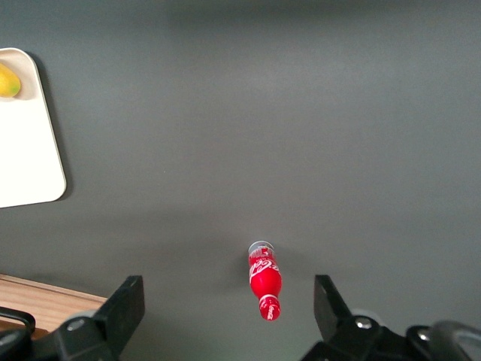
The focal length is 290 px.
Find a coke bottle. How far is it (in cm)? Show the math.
Pixel: (264, 282)
Edges: (249, 282), (281, 279)
Apparent size = √((281 - 249)² + (282 - 279)²) = 32 px
Actual size ≈ 5.1 cm
Depth = focal length · actual size / apparent size = 290 · 5.1 / 32 = 46.2 cm
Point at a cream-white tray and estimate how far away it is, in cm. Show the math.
Pixel: (26, 150)
Edges: (33, 60), (33, 203)
Apparent size = 203 - 60 = 143 px
Actual size ≈ 25.5 cm
Depth = focal length · actual size / apparent size = 290 · 25.5 / 143 = 51.7 cm
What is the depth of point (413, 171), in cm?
55.6
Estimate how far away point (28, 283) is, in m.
0.56
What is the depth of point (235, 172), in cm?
54.4
